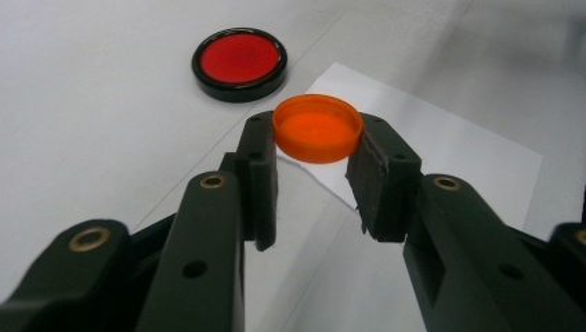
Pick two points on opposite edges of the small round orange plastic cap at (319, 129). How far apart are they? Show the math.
Real span: about 2.4 cm
Opposite edges: (274, 129), (361, 129)
Apparent span = 361 - 274 = 87 px
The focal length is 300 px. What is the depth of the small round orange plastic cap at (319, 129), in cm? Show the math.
Depth = focal length * real span / apparent span = 300 * 2.4 / 87 = 8.3 cm
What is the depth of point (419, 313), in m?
0.138
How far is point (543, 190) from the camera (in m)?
0.175
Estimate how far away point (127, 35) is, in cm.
25.0
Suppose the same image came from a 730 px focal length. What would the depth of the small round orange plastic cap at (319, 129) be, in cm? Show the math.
Depth = focal length * real span / apparent span = 730 * 2.4 / 87 = 20.1 cm
